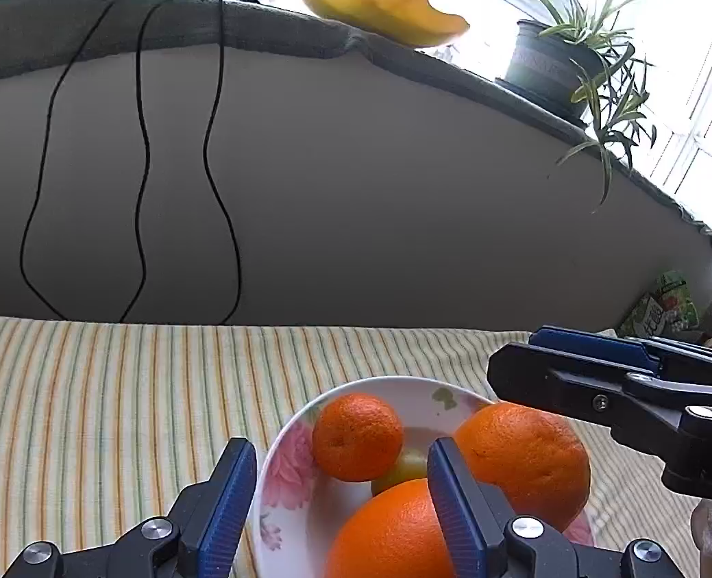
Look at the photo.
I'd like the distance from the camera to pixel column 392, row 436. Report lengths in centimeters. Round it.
I'd say 17 centimeters.
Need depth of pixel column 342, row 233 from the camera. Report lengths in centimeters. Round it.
Depth: 45 centimeters.
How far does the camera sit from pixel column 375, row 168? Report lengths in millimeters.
About 414 millimeters from the camera.
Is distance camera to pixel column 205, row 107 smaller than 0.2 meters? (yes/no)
no
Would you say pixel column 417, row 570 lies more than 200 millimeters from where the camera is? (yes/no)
no
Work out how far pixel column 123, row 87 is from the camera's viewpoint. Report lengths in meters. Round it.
Maybe 0.28 meters.
